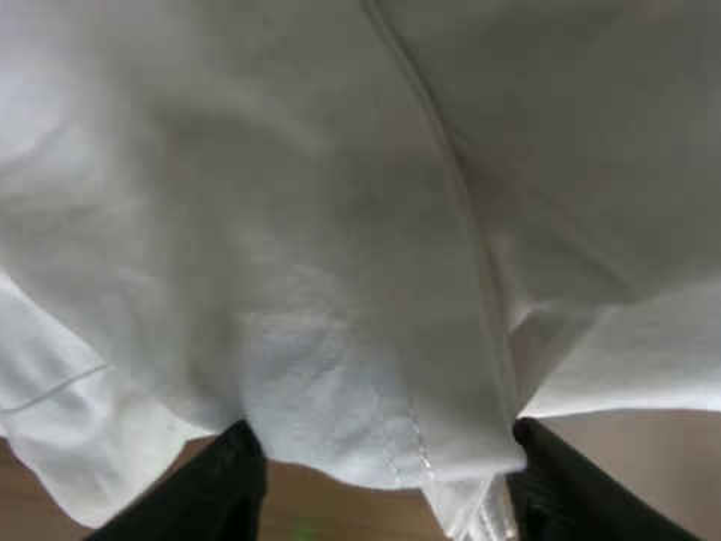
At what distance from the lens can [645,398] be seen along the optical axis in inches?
3.51

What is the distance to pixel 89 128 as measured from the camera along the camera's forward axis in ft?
0.287

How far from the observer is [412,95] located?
0.067 meters

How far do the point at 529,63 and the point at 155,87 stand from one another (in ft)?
0.185

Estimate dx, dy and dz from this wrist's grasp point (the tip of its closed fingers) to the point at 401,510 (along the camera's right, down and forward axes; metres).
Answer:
(0.010, 0.046, 0.067)

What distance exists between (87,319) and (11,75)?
0.152ft

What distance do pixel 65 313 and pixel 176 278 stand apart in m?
0.032

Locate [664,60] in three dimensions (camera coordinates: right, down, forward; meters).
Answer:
(0.037, -0.025, 0.056)

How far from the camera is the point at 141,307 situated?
97mm

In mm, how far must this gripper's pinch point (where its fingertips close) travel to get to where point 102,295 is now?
63

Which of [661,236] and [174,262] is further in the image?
[174,262]

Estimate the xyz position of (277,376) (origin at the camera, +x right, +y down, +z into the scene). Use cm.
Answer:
(-1.4, 1.8, 8.4)

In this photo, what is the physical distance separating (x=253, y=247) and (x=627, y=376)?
2.79 inches

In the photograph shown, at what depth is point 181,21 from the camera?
7.1 cm

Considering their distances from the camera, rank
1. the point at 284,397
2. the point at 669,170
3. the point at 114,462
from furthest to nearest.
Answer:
the point at 114,462
the point at 284,397
the point at 669,170

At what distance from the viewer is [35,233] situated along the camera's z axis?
104 millimetres

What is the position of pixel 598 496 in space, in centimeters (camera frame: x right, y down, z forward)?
(3.1, 2.9, 6.1)

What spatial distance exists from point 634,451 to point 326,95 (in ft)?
0.354

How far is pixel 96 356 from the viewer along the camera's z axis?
14.3 centimetres

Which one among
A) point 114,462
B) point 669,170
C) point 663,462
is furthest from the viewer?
point 114,462

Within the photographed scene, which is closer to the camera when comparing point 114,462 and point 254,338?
point 254,338

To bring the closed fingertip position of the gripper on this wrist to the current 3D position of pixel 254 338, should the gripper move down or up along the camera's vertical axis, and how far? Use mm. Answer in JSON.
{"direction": "up", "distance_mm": 22}

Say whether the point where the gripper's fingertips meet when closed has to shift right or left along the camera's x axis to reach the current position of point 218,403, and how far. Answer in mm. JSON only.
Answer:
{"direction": "left", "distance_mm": 30}

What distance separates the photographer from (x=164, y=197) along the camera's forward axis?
88 mm

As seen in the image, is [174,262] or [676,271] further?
[174,262]

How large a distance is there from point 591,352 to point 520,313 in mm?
16

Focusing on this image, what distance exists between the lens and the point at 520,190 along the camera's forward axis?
73mm
